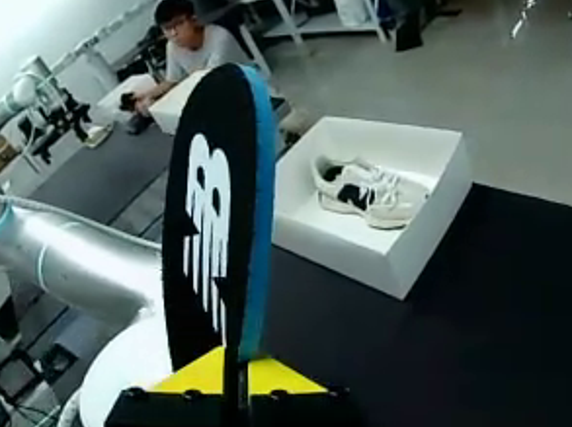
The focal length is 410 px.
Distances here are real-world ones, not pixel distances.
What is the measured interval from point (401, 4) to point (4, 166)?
409.2 cm

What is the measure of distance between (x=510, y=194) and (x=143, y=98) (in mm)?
1827

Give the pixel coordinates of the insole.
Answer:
(215, 207)

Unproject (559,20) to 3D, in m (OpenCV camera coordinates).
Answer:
(2.260, -1.498, 2.497)

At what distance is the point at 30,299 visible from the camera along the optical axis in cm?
128.8

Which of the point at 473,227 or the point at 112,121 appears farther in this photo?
the point at 112,121

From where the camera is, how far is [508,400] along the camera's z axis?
1.626 ft

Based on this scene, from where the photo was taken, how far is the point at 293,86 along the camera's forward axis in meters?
3.472

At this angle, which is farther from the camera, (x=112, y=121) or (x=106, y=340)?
(x=112, y=121)

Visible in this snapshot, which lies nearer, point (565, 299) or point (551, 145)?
point (565, 299)

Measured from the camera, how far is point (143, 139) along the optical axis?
1863 millimetres

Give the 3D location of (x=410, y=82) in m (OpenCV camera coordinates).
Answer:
(0.909, -0.919, 2.737)

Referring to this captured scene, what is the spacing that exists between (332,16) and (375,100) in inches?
67.63

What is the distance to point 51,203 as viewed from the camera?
1.872 metres

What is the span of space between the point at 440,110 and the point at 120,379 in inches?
99.86

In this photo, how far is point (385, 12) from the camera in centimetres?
320.8

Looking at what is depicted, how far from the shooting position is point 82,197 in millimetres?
1701

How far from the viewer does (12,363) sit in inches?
60.29
